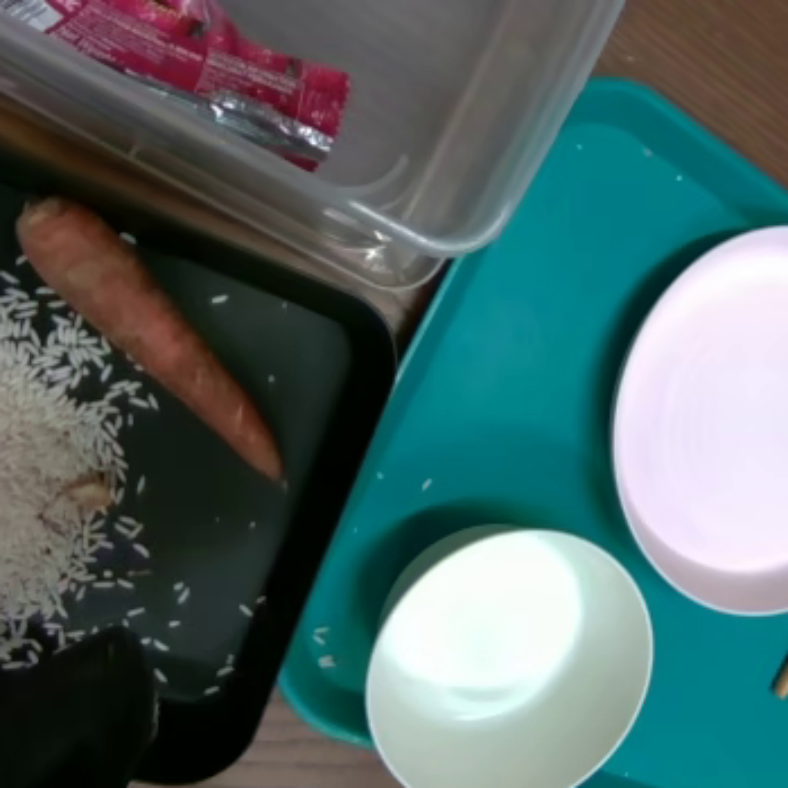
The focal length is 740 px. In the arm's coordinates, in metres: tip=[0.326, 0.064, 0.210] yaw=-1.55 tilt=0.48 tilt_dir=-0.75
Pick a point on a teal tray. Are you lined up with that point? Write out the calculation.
Teal tray: pixel (488, 450)
Where the gripper would land: (320, 430)
Error right in the image ≈ 0.072 m
Error up in the image ≈ -0.012 m
Image right, in the arm's axes = (cos(yaw), sin(yaw)) = (cos(-1.55), sin(-1.55)) = (0.021, -1.000)
Image up, in the arm's axes = (-sin(yaw), cos(yaw)) = (1.000, 0.021)
Move = error right × image right + error up × image up = 0.072 × (0.021, -1.000) + (-0.012) × (1.000, 0.021) = (-0.010, -0.072) m
Target = tip + move = (0.326, 0.064) + (-0.010, -0.072) = (0.316, -0.008) m
Distance to move = √((-0.010)² + (-0.072)²) = 0.073 m
Lined up (within 0.02 m)? 0.073 ≥ 0.02, so no
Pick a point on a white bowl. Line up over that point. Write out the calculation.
White bowl: pixel (775, 394)
Where the gripper would land: (320, 430)
Error right in the image ≈ 0.222 m
Error up in the image ≈ 0.009 m
Image right, in the arm's axes = (cos(yaw), sin(yaw)) = (cos(-1.55), sin(-1.55)) = (0.021, -1.000)
Image up, in the arm's axes = (-sin(yaw), cos(yaw)) = (1.000, 0.021)
Move = error right × image right + error up × image up = 0.222 × (0.021, -1.000) + 0.009 × (1.000, 0.021) = (0.014, -0.222) m
Target = tip + move = (0.326, 0.064) + (0.014, -0.222) = (0.340, -0.158) m
Distance to move = √(0.014² + (-0.222)²) = 0.222 m
Already lined up (within 0.02 m)? 0.222 ≥ 0.02, so no
